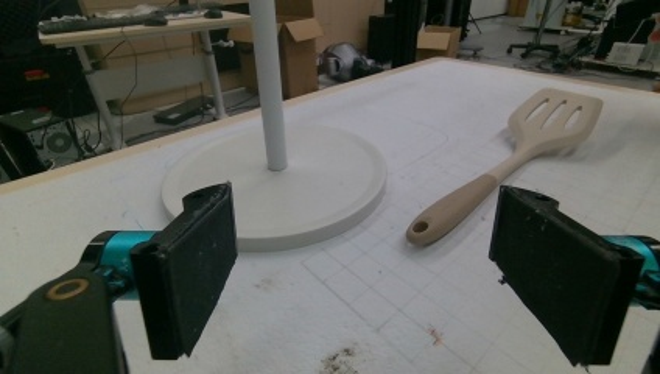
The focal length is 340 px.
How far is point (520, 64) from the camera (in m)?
3.094
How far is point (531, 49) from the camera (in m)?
3.340
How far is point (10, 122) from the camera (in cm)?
129.0
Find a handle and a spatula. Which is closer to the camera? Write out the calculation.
Handle: at (450, 209), depth ≈ 25.8 cm
Spatula: at (542, 120), depth ≈ 36.8 cm
Comparison: 25.8 < 36.8
Closer: handle
